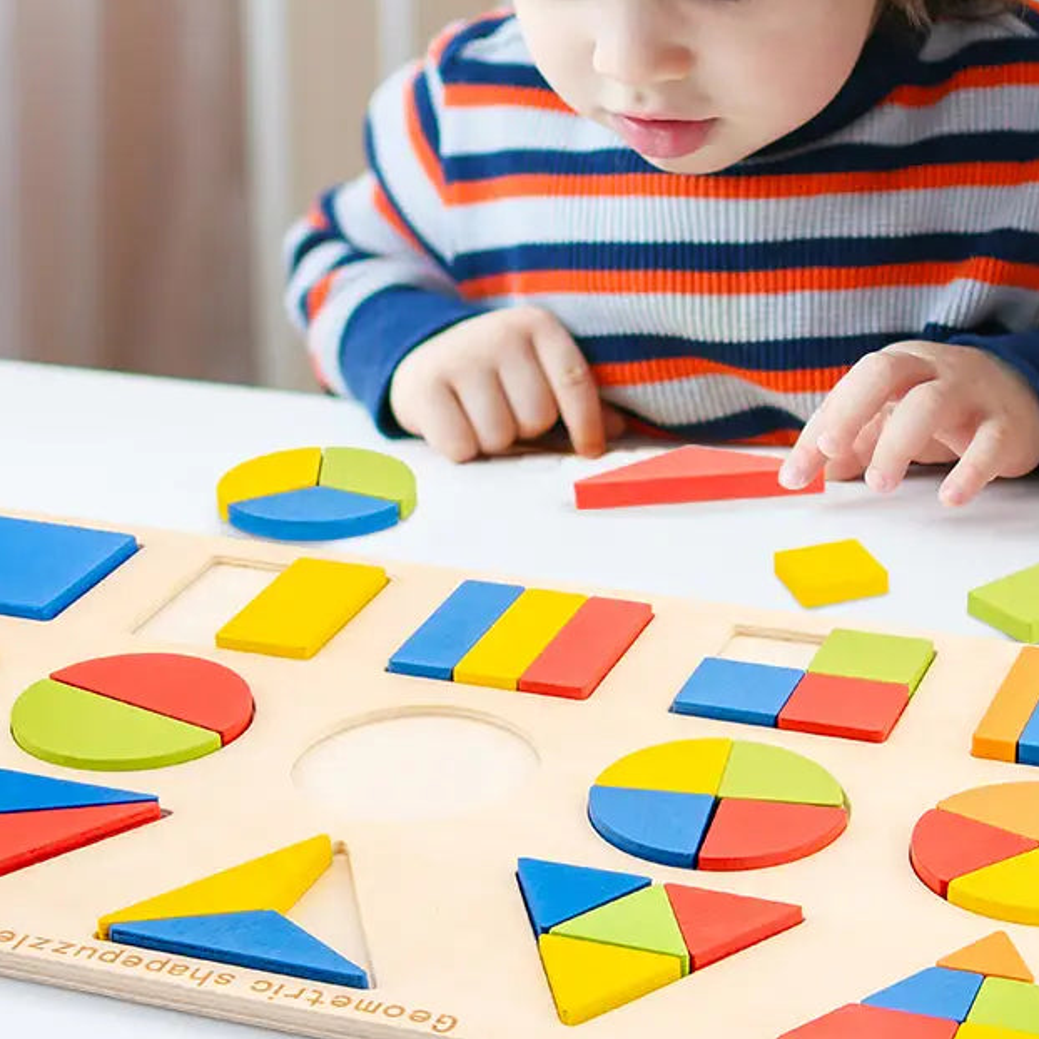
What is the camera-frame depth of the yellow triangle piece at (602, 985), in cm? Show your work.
Edges: (543, 974), (683, 974)
True size across the line of sight: about 2.8 cm
Size in pixels = 683 - 543 = 140 px
Focal length: about 2120 px
Distance = focal length * true size / size in pixels = 2120 * 2.8 / 140 = 42.4 cm
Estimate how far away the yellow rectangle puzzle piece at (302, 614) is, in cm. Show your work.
Edges: (216, 643), (389, 578)
True size across the line of sight: about 5.1 cm
Size in pixels = sqrt((389 - 216)^2 + (643 - 578)^2) = 185 px
Distance = focal length * true size / size in pixels = 2120 * 5.1 / 185 = 58.4 cm
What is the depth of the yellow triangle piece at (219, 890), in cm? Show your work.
Edges: (96, 936), (334, 845)
True size across the line of sight: about 5.5 cm
Size in pixels = sqrt((334 - 96)^2 + (936 - 845)^2) = 255 px
Distance = focal length * true size / size in pixels = 2120 * 5.5 / 255 = 45.7 cm
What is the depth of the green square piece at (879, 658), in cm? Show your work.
Edges: (820, 646), (928, 671)
True size across the line of sight: about 2.9 cm
Size in pixels = sqrt((928 - 820)^2 + (671 - 646)^2) = 111 px
Distance = focal length * true size / size in pixels = 2120 * 2.9 / 111 = 55.4 cm
